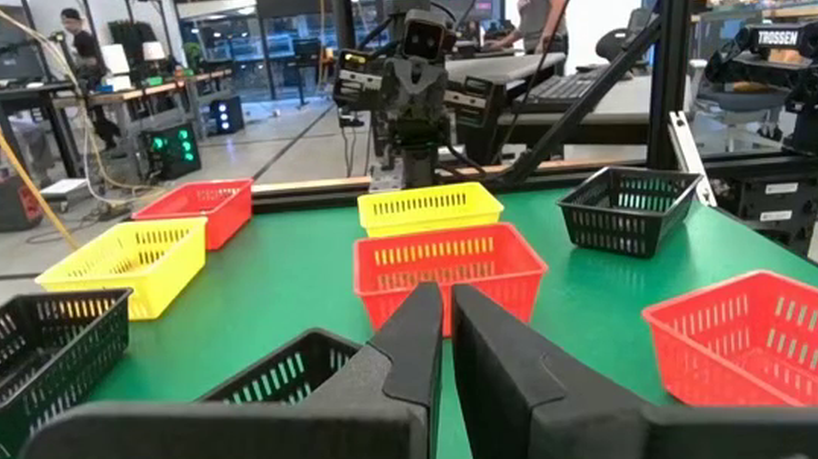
I'm the arm. In my wrist camera, how far is the black basket seen at column 283, row 377 above or below where I'm pointing? No need to be exact.
Down 161 mm
Is the black basket seen at column 283, row 377 on the gripper's right or left side?
Left
Teleop check — nudging the hand 93 mm forward, would it still be short of the black basket seen at column 283, row 377?
Yes
